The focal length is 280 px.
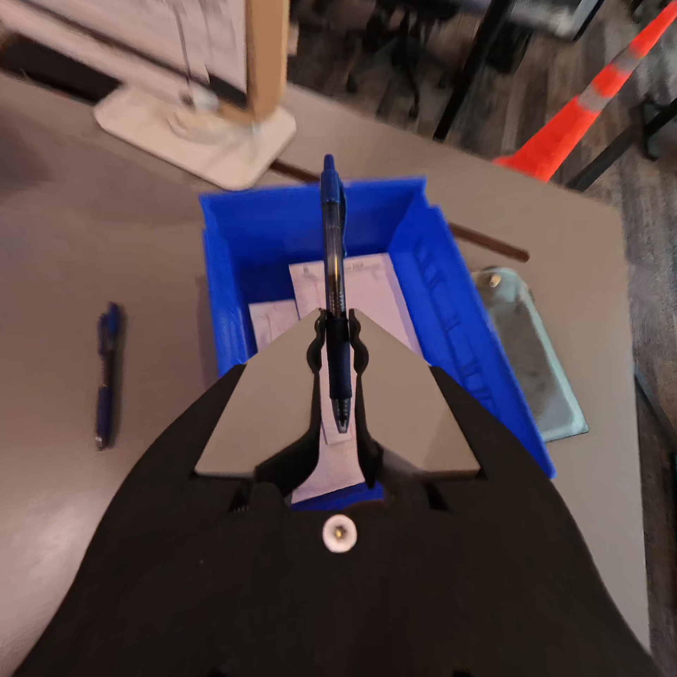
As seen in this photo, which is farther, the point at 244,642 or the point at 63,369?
the point at 63,369

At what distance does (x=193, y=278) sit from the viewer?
32.0 centimetres

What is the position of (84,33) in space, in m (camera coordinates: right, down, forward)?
(-0.221, -0.266, 0.247)

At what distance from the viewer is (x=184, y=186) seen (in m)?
0.359

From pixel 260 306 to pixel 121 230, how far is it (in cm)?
18.5

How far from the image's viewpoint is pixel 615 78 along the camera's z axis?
1062mm

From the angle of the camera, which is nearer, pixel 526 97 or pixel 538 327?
pixel 538 327

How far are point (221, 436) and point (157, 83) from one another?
1.058 feet

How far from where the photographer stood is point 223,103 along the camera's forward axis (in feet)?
0.831

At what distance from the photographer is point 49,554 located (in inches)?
8.90

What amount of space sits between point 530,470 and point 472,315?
205 millimetres

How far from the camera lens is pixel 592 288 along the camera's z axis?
0.398 meters

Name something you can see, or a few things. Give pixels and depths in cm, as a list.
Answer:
- blue bin [432, 263]: 28.2 cm
- grey metal tray [527, 351]: 33.7 cm
- blue pen [334, 256]: 14.5 cm
- orange cone [571, 110]: 120.2 cm

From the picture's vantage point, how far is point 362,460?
3.08 inches

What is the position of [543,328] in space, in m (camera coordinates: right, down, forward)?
(0.254, -0.012, 0.352)

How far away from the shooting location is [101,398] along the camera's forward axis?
0.858ft

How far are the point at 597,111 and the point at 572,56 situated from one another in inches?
63.13

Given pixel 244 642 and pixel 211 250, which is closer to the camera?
pixel 244 642
